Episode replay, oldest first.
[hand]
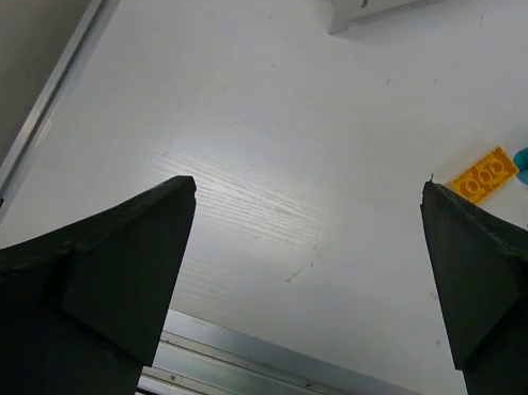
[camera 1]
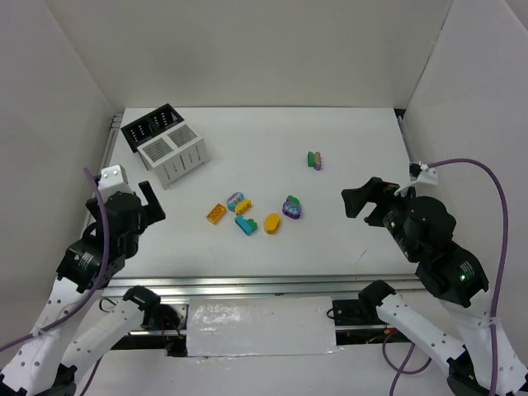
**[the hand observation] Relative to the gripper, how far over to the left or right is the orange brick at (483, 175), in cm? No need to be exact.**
16 cm right

